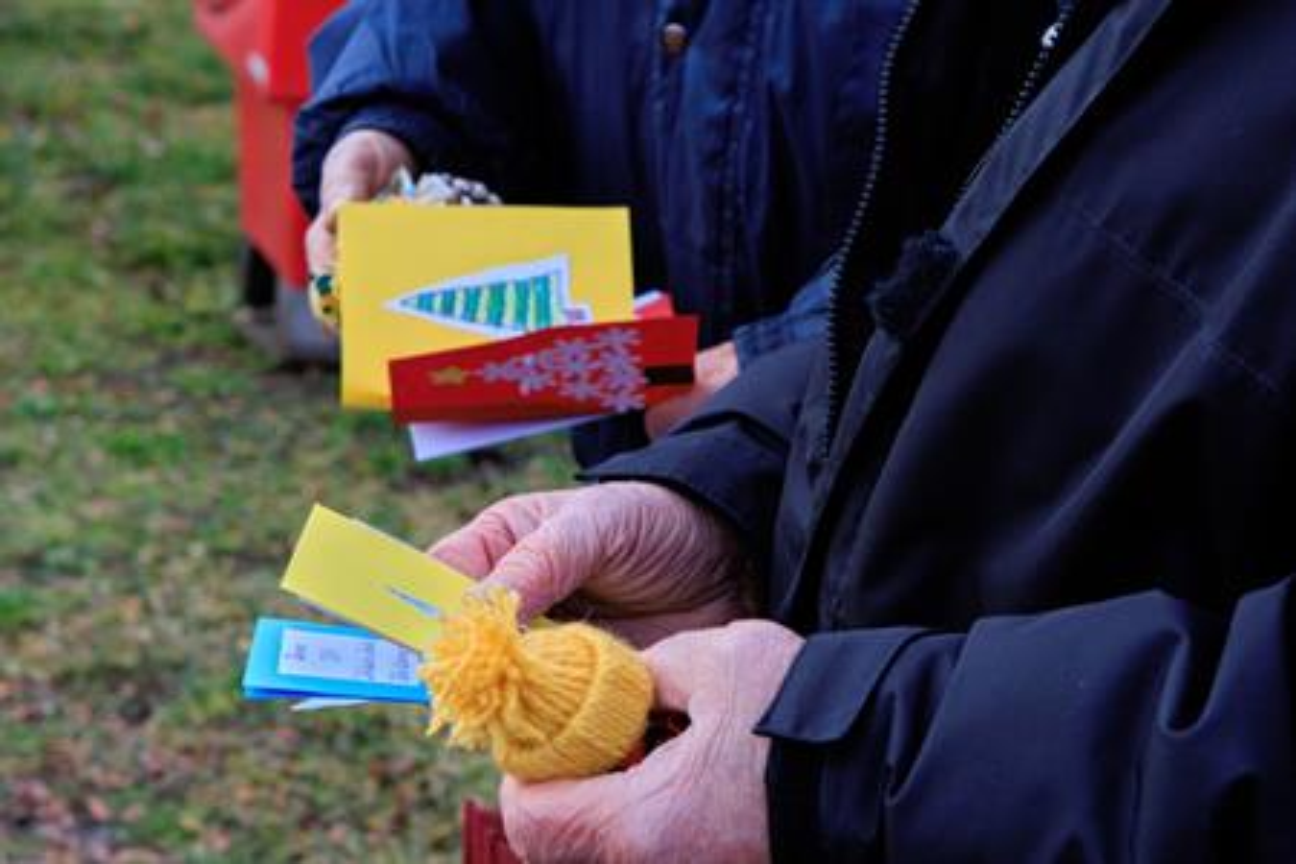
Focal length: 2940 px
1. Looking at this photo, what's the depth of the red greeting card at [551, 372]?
1.33 meters.
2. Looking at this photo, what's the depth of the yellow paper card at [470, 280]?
1.37 meters.
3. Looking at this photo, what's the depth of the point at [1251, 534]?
0.98 meters.
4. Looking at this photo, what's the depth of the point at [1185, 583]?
1.00 meters.
